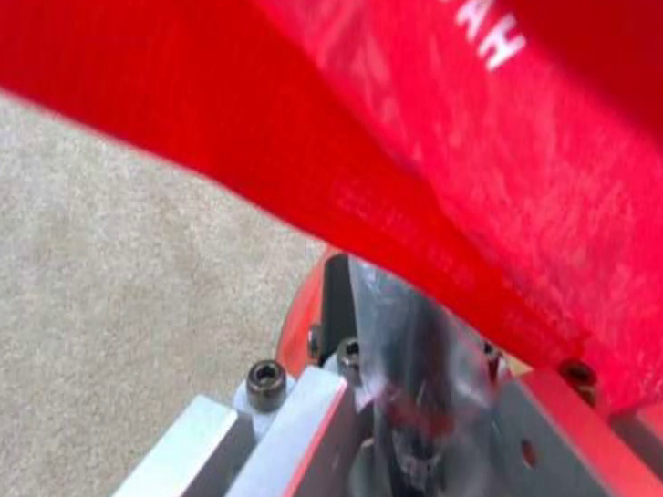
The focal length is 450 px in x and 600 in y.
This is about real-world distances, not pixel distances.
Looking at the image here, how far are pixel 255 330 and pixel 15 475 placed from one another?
0.21m

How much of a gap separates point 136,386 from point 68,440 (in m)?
0.06

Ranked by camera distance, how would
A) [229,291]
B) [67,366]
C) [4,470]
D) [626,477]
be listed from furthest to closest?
[229,291] > [67,366] > [4,470] > [626,477]

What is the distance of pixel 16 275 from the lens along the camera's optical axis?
1.388 ft

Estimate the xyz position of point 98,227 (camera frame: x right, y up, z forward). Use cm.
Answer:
(-23.8, 1.6, 46.5)

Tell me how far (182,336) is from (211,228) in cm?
10.1

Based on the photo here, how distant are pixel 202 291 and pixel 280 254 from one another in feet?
0.30

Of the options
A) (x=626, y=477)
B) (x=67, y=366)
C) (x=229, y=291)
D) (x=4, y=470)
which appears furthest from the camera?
(x=229, y=291)

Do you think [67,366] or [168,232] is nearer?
[67,366]

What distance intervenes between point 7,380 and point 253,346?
0.20m

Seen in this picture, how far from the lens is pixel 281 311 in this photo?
474mm

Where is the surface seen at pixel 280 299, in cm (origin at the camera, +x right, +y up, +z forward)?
(-5.4, -4.1, 48.0)

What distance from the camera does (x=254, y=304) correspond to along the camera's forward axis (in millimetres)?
471

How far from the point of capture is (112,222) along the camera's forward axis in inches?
18.54

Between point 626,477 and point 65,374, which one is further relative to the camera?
point 65,374

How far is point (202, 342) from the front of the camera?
43.9cm

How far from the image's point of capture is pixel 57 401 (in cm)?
38.5

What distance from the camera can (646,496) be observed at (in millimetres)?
61

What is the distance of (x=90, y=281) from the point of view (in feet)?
1.44

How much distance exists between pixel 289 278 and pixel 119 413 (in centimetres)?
19.1

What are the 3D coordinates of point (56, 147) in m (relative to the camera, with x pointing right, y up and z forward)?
(-0.300, 0.083, 0.494)

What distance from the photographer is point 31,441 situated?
36.7 cm
